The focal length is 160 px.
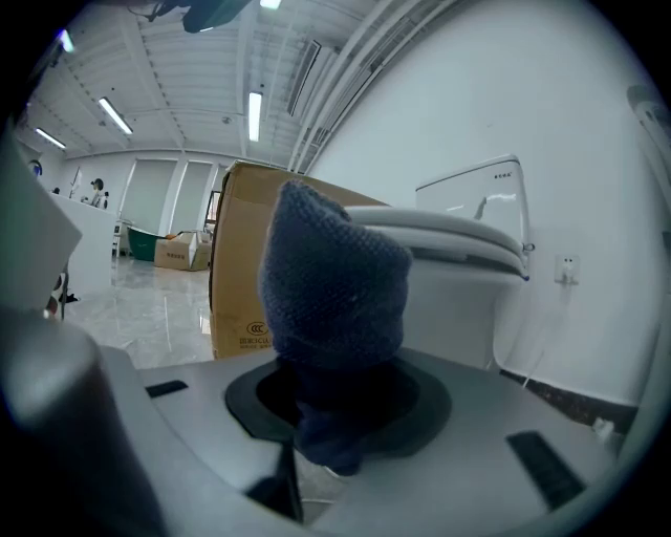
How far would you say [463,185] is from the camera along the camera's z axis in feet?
1.164

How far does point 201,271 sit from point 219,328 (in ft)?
8.942

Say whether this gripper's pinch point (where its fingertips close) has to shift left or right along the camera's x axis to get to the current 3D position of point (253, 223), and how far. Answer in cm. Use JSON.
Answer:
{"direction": "left", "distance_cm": 23.3}

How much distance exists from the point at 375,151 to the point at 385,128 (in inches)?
8.25

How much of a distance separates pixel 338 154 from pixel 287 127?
5.220 ft

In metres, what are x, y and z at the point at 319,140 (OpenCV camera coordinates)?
(-0.371, -2.233, 2.412)

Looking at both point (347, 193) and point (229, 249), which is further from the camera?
point (347, 193)

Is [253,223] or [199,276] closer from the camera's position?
[253,223]

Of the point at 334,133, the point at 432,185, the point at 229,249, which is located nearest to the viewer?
the point at 229,249

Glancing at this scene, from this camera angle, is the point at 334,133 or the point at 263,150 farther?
the point at 263,150

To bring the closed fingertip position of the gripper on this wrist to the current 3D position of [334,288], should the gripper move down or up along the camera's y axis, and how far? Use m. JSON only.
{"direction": "up", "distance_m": 0.043}

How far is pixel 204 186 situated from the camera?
2.872 meters

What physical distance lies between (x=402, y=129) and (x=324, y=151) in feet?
6.747

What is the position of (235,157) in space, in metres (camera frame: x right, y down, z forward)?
(-2.653, -2.700, 3.143)

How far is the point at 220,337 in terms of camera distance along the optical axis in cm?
36.6

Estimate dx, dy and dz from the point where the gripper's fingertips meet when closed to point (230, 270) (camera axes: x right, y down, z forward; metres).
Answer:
(-0.289, -0.037, 0.271)

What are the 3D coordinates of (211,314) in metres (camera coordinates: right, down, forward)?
(-0.364, 0.142, 0.365)

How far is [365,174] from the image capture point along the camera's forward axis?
48.41 inches

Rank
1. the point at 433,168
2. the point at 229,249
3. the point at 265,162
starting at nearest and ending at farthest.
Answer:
the point at 229,249
the point at 433,168
the point at 265,162

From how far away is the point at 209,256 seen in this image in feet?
7.996

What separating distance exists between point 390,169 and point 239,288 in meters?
1.096

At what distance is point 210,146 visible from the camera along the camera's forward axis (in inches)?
102.07

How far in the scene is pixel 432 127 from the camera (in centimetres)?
63.6

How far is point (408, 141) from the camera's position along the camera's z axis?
0.803 metres

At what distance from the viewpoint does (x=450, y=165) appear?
22.52 inches

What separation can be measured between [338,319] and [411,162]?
3.411 ft

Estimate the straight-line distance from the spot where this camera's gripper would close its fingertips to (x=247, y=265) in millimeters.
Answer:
384
